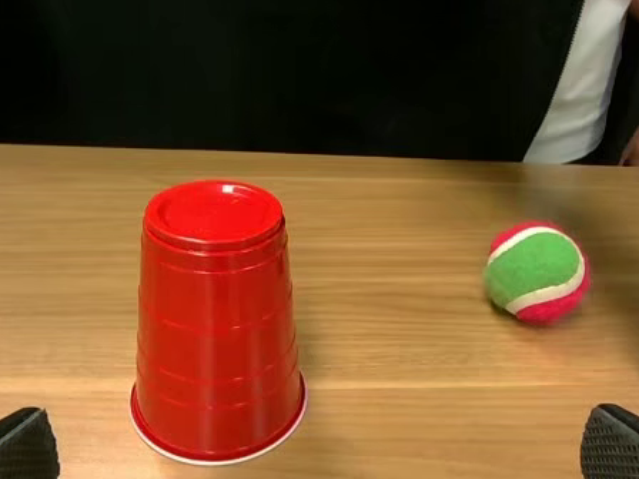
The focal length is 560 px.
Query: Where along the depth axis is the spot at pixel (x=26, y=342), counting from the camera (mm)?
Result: 326 millimetres
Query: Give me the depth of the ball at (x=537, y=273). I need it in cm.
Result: 35.2 centimetres
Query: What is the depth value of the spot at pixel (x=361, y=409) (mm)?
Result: 302 millimetres
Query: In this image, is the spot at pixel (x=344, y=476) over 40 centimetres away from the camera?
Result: no
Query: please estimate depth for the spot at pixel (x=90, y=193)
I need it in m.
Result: 0.500 metres
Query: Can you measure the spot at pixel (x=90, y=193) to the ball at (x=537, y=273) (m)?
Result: 0.379 metres
